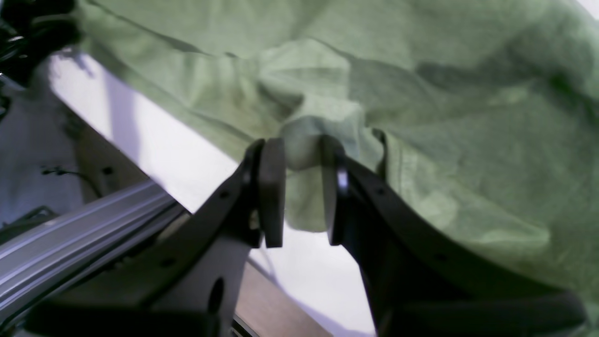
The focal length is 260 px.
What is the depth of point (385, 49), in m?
0.127
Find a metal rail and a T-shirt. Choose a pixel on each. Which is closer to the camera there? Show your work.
Metal rail: pixel (79, 244), depth ~ 30.7 cm
T-shirt: pixel (421, 116), depth ~ 12.8 cm
Comparison: 12.8 < 30.7
Closer to the camera: T-shirt
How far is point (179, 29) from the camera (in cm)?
20.0
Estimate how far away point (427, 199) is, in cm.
13.6
